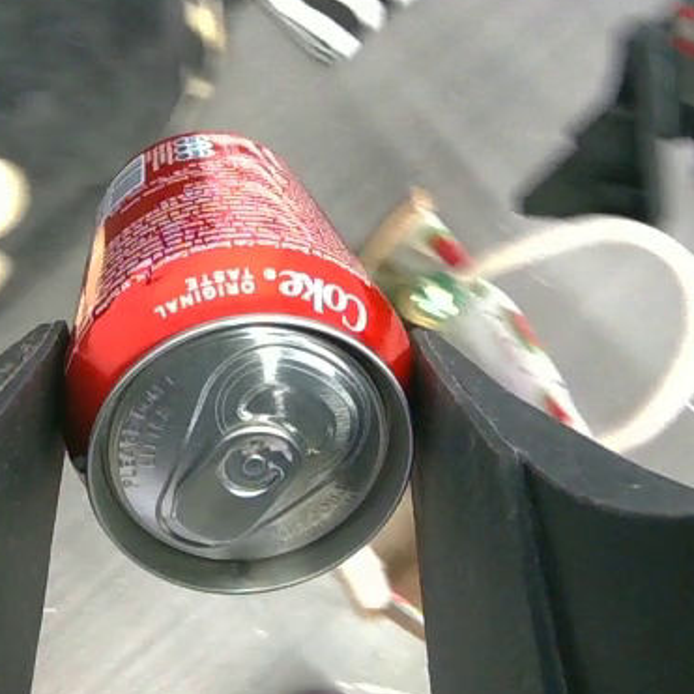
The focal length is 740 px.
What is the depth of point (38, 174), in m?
0.37
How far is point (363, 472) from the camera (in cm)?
12.6
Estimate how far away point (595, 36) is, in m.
0.63
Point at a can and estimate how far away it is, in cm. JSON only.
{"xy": [238, 360], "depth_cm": 11.3}
